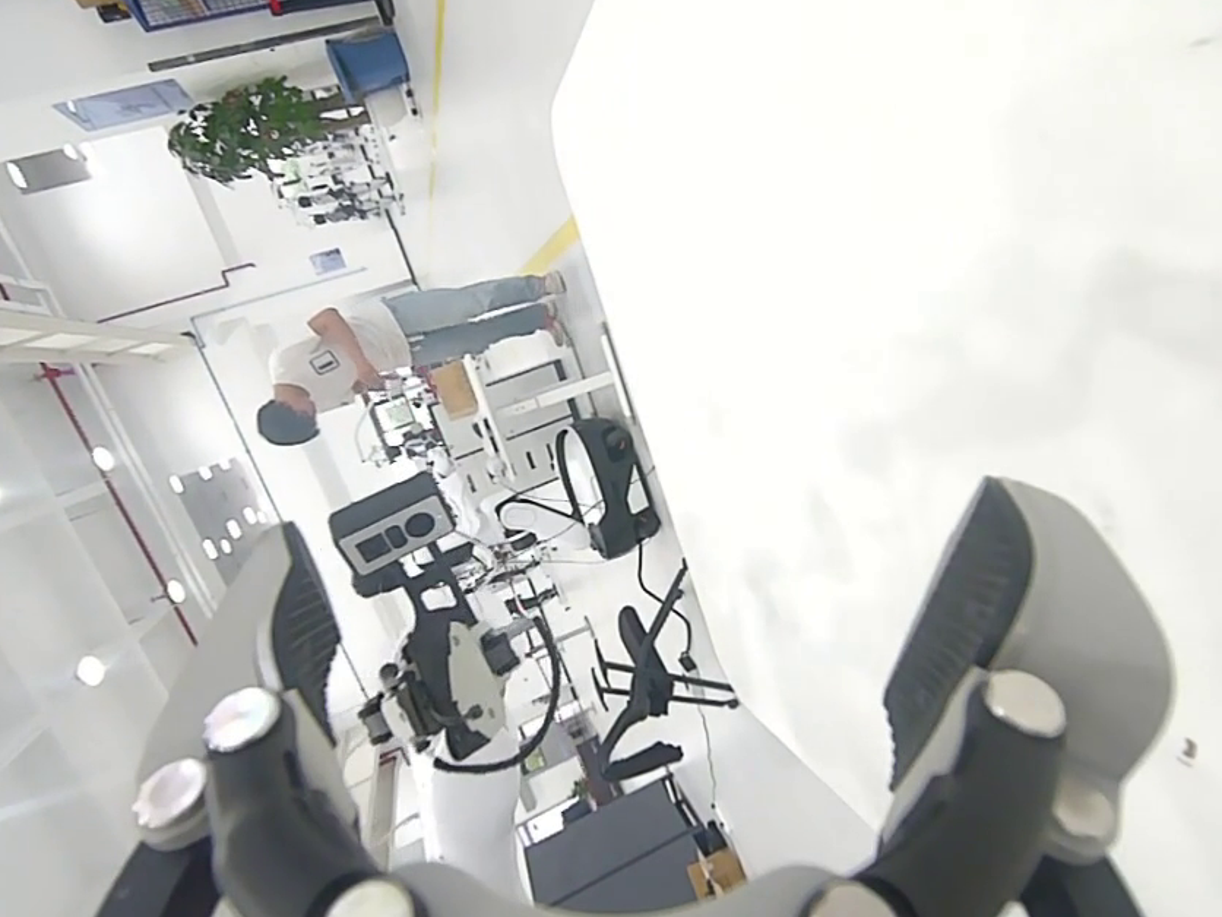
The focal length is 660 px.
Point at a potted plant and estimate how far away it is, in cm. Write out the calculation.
Location: (238, 136)
Endpoints: (183, 164), (333, 95)
Size in pixels = sqrt((333 - 183)^2 + (164 - 95)^2) = 165 px
Actual size: about 122.4 cm
Distance from the camera = focal length * actual size / size in pixels = 660 * 122.4 / 165 = 489.6 cm
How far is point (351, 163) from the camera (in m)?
5.50
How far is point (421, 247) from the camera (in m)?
6.10
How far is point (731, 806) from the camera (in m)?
4.00
